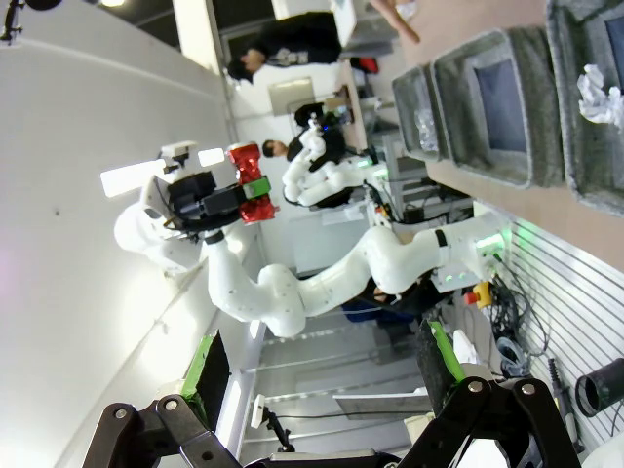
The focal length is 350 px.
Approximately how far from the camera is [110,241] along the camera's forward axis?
7.541 ft

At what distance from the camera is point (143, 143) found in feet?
10.10

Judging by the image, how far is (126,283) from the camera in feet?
7.75

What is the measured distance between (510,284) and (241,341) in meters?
3.93

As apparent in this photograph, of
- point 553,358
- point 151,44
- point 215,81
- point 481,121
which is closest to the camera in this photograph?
point 481,121

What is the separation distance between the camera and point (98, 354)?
6.025 feet

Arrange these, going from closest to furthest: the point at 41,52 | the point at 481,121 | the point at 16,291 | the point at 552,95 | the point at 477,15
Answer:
the point at 552,95, the point at 477,15, the point at 481,121, the point at 16,291, the point at 41,52

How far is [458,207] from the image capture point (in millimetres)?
2513

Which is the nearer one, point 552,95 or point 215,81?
point 552,95

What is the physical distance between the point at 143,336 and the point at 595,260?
263.1cm

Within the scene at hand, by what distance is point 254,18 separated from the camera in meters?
4.99

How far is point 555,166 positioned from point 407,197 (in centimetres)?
239.9

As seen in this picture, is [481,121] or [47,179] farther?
[47,179]

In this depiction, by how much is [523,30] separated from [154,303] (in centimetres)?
288.1

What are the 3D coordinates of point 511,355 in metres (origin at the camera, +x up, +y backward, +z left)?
(-0.342, -0.918, -0.610)

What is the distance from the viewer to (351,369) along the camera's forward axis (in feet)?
13.69

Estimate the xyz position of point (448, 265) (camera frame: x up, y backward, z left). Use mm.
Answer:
(-71, -1010, -418)

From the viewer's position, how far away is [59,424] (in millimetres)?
1314

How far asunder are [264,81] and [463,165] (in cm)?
562.9

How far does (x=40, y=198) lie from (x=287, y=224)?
14.650 feet

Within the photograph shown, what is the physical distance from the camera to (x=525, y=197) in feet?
1.76

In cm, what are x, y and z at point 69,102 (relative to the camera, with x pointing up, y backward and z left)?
(99.9, -201.7, 171.9)

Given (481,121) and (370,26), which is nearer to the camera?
(481,121)
